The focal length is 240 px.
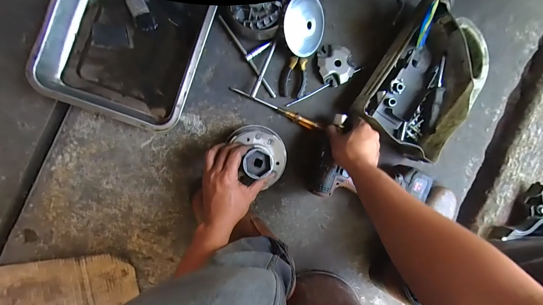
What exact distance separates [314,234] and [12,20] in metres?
0.790

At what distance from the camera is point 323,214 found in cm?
57.7

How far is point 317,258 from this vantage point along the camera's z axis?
1.934 ft

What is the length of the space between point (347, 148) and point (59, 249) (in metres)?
0.613

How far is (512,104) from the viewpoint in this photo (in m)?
0.727

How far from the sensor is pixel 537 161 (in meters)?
0.682

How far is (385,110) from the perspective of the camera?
54.9 centimetres

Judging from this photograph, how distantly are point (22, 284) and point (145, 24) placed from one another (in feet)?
1.942

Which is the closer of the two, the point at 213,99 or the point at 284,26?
the point at 284,26

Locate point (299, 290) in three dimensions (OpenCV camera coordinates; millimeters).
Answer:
(58, 297, 525)

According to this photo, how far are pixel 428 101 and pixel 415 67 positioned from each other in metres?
0.083

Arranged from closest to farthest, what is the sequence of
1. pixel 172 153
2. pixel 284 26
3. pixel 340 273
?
pixel 284 26
pixel 172 153
pixel 340 273

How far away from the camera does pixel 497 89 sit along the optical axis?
24.53 inches

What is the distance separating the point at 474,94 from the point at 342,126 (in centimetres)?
29.7

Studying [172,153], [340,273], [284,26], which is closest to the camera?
[284,26]

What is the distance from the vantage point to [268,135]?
1.527ft

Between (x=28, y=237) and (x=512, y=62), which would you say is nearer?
(x=28, y=237)

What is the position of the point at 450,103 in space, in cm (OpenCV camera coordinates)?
(42.3, -11.6, 58.2)

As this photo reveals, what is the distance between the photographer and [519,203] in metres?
0.669

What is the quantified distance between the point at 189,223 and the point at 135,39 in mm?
395

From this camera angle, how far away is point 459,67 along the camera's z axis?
55.1 cm

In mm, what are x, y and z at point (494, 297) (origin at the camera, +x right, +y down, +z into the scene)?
(191, 124, 213)
